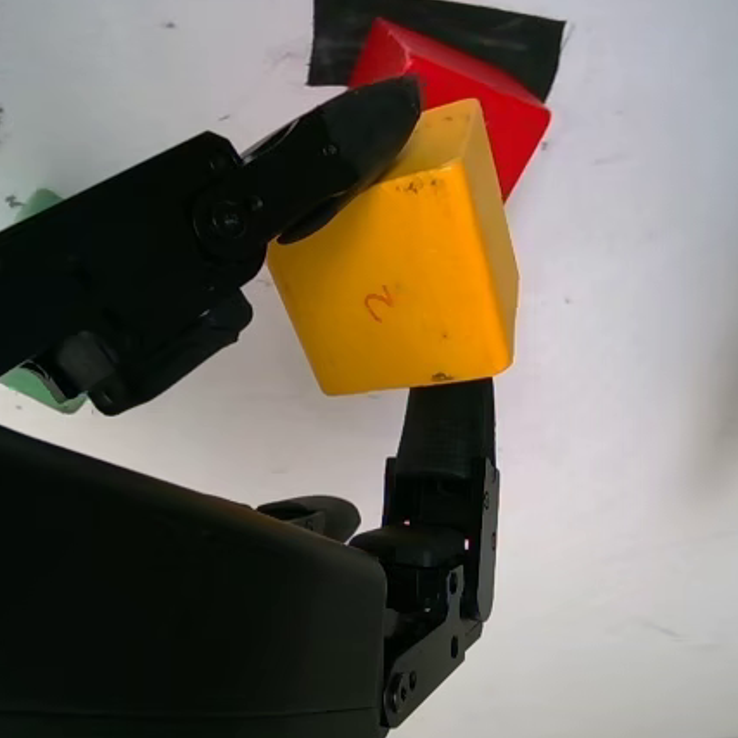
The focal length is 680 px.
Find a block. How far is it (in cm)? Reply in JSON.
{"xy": [394, 52], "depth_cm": 19.0}
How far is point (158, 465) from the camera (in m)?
0.33
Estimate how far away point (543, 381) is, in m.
0.33
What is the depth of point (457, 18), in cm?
21.9
